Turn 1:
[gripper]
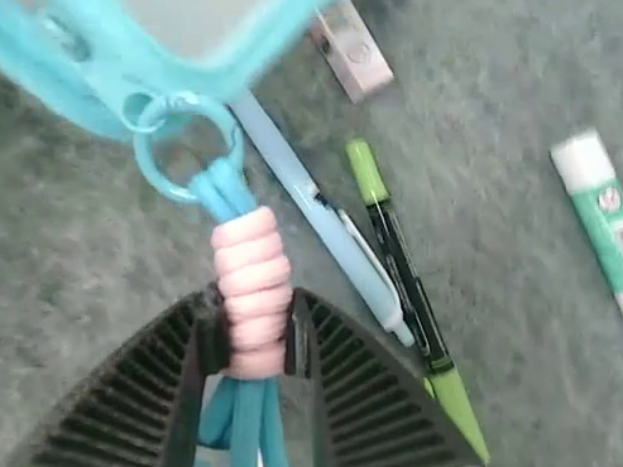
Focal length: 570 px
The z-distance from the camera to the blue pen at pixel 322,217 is 0.23 m.
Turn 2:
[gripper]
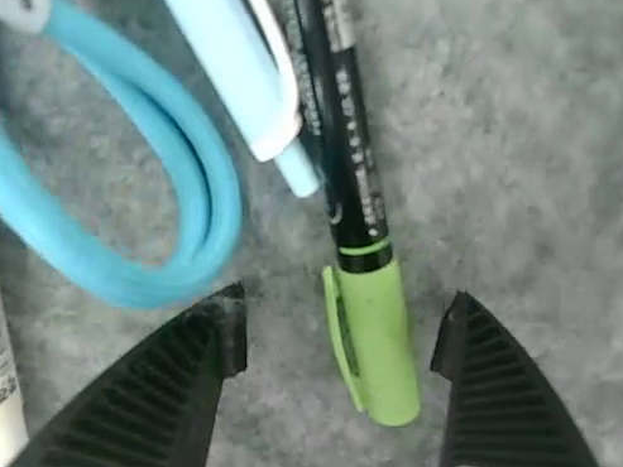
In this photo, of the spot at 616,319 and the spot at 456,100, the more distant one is the spot at 616,319.
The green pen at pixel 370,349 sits 0.12 m from the camera.
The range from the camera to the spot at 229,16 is 0.09 m.
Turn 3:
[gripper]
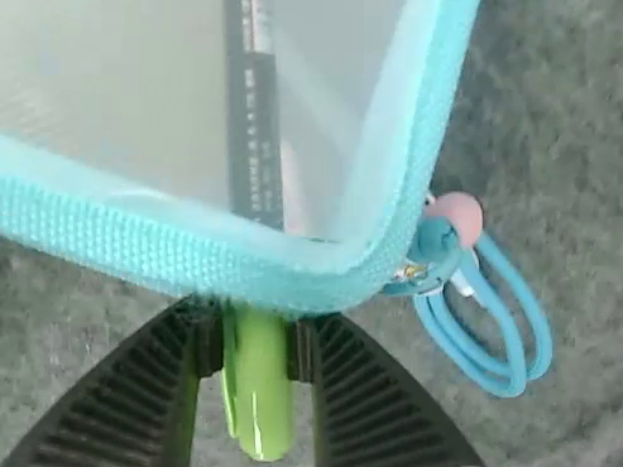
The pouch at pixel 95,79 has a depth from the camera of 0.16 m.
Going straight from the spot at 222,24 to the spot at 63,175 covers 0.07 m.
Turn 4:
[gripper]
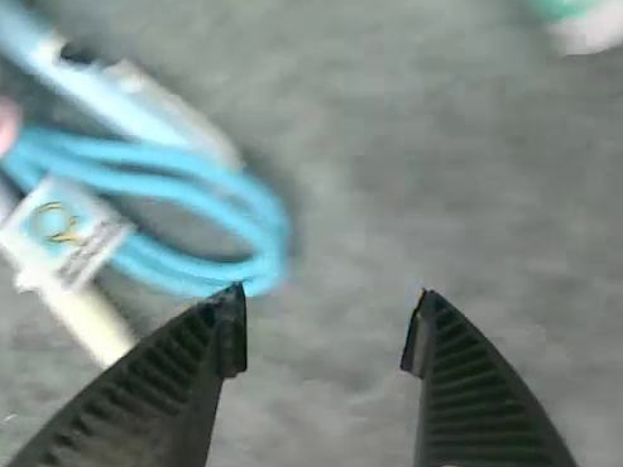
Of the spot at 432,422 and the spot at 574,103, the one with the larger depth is the spot at 574,103.
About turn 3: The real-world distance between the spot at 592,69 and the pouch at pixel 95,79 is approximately 0.16 m.
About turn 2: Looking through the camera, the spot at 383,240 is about 0.11 m away.
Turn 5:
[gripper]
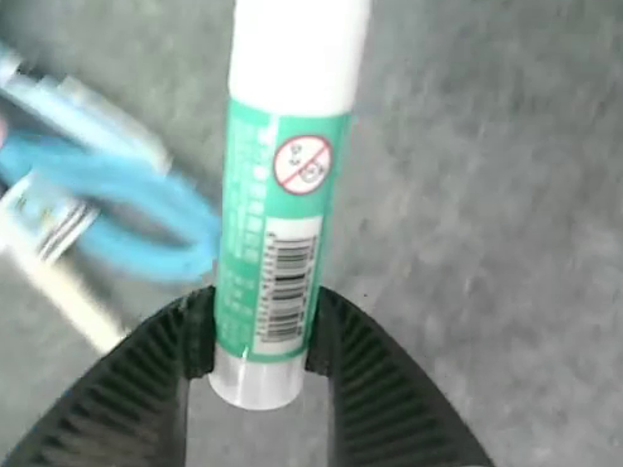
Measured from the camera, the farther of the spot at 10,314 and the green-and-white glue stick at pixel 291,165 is the spot at 10,314.
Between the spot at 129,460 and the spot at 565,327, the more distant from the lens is the spot at 565,327.
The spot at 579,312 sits 0.25 m from the camera.
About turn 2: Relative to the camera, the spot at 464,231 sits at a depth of 0.12 m.
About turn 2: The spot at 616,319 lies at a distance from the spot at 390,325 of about 0.05 m.
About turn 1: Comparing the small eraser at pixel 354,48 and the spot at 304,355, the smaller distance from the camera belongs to the spot at 304,355.
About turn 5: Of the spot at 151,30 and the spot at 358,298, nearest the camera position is the spot at 151,30.
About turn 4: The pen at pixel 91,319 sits 0.18 m from the camera.
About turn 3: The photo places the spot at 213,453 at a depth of 0.24 m.
